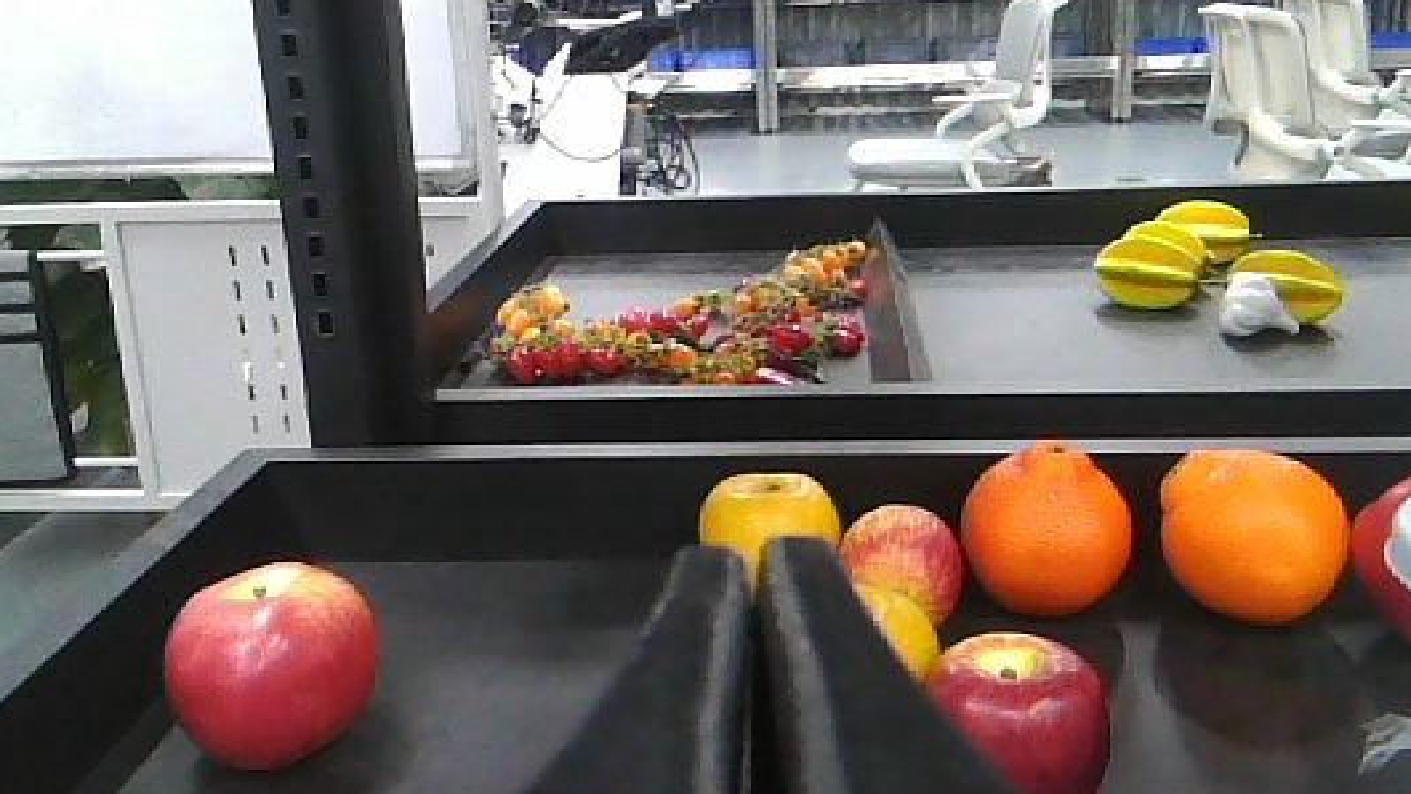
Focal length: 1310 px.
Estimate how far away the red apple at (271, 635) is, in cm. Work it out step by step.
Physical size ≈ 9.3 cm
Edges: (271, 563), (271, 768)
Size in the image = 768 − 563 = 205 px
Distance = focal length × physical size ÷ size in the image = 1310 × 9.3 ÷ 205 = 59.4 cm
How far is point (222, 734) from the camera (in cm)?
58.6
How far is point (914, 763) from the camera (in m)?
0.080
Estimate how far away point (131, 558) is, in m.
0.695
